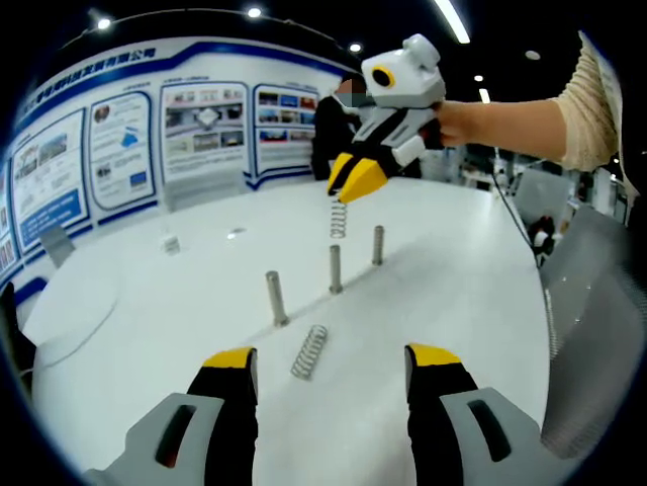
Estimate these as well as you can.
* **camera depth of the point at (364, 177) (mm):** 182
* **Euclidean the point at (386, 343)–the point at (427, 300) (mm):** 87
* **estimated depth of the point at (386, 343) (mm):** 177
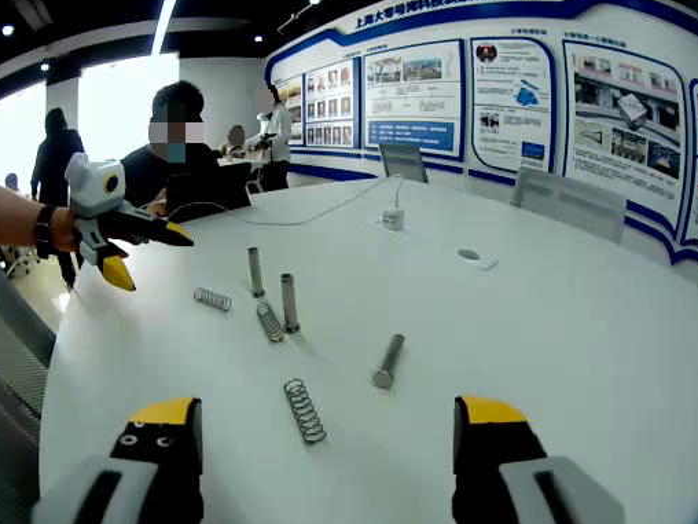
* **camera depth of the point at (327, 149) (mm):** 3392
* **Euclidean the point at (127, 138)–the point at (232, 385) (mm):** 4569
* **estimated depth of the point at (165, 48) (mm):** 2789
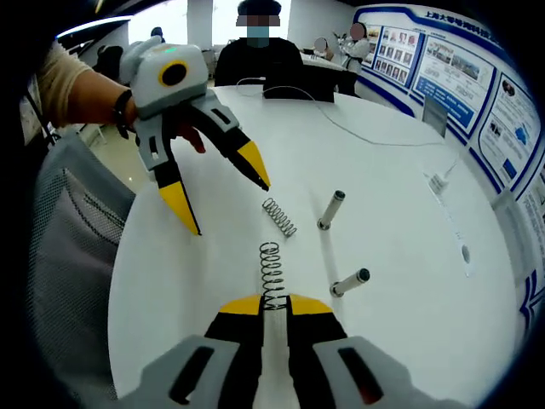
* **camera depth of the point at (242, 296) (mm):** 158
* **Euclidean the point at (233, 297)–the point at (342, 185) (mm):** 214
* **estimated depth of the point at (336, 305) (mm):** 159
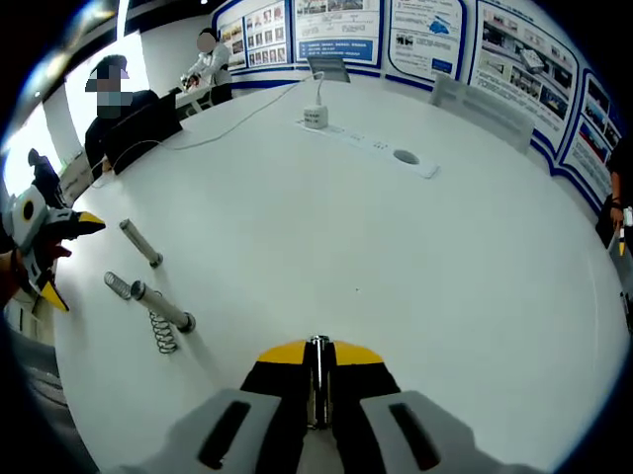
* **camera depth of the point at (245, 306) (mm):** 136
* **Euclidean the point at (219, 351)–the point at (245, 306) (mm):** 38
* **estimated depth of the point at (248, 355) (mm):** 115
